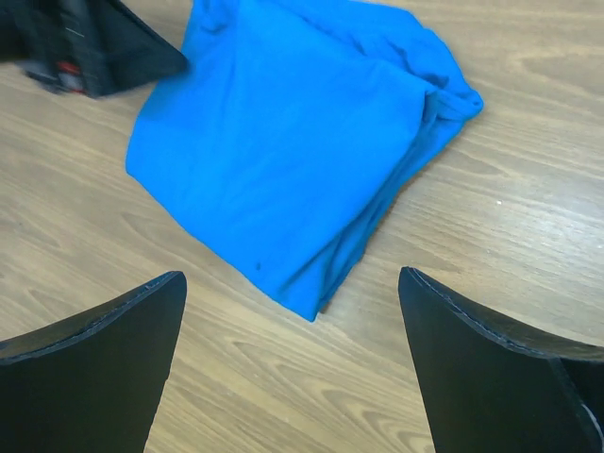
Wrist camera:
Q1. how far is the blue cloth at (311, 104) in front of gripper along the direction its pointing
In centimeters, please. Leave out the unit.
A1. 16.5

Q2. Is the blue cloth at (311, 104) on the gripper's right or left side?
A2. right

